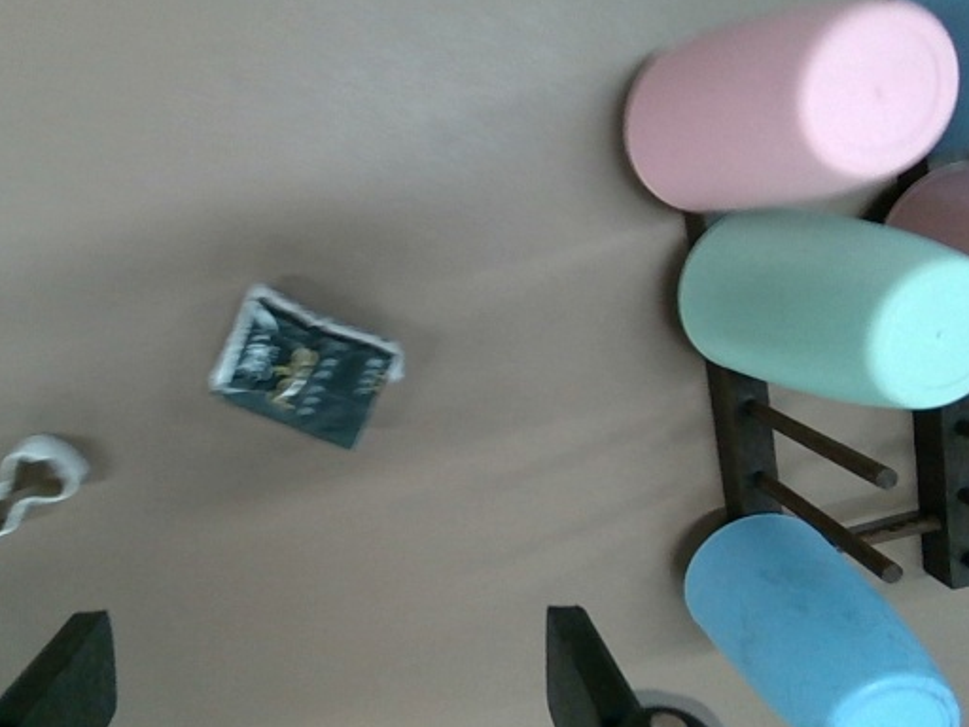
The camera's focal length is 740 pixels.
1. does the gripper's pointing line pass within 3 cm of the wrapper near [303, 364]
nope
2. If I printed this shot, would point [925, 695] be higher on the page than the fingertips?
Nope.
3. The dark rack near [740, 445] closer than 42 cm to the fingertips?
yep
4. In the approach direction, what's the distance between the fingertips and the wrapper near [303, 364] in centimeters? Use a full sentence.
The fingertips would draw even with the wrapper near [303, 364] after a forward move of 18.8 cm.
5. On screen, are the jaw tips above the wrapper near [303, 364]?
Nope.
